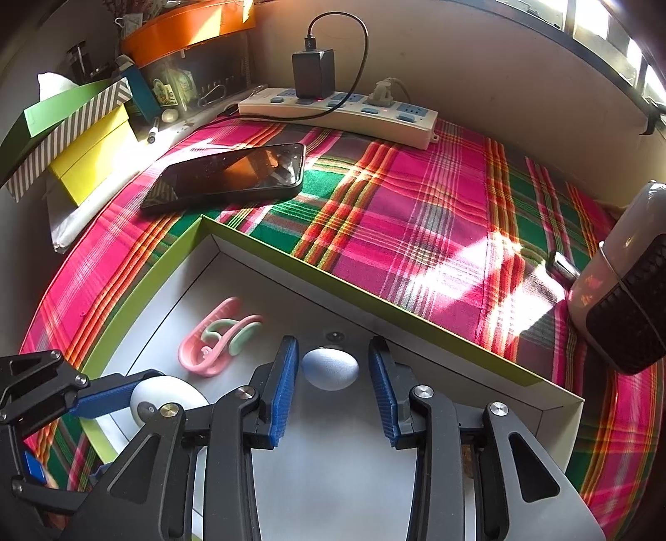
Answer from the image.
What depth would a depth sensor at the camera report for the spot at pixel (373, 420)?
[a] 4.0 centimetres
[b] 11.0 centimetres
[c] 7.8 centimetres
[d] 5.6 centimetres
b
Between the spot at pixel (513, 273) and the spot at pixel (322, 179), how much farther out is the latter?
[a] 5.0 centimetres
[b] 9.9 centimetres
a
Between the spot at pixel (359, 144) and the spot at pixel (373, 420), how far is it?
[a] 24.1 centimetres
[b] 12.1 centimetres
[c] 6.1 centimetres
a
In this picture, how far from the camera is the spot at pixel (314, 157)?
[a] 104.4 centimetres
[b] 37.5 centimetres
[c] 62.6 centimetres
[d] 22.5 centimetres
d
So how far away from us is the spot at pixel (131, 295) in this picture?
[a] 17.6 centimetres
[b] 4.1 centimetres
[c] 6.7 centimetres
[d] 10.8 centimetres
d
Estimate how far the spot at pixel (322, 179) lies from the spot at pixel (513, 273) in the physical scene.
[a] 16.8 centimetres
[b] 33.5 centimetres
a
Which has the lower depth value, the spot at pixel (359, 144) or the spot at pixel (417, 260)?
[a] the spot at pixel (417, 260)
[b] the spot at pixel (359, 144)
a
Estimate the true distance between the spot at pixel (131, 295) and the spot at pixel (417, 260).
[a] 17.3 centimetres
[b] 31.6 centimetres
a
